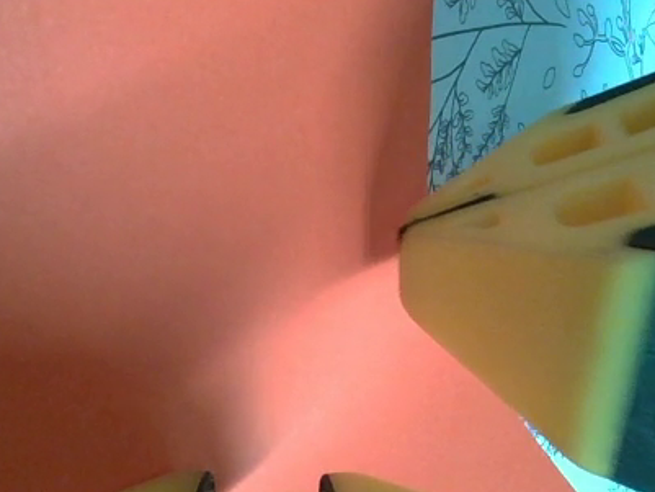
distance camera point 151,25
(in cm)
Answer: 7.4 centimeters
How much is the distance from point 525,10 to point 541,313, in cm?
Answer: 8.5 centimeters
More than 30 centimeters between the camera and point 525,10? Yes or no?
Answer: no
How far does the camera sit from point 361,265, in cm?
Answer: 11.0 centimeters
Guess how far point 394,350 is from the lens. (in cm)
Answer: 12.0 centimeters
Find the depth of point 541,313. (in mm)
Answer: 84 millimeters
